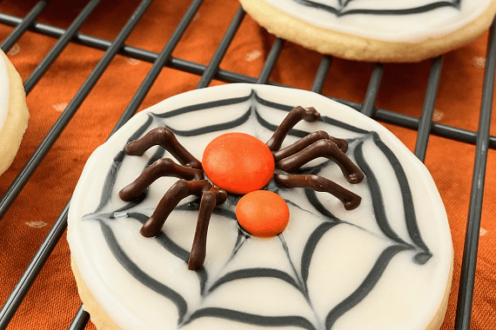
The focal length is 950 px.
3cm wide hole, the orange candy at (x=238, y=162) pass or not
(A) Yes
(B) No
A
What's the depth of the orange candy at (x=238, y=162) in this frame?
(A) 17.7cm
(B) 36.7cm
A
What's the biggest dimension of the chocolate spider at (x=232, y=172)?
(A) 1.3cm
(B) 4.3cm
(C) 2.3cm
B
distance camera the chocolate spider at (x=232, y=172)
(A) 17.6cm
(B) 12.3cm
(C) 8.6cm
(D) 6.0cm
A
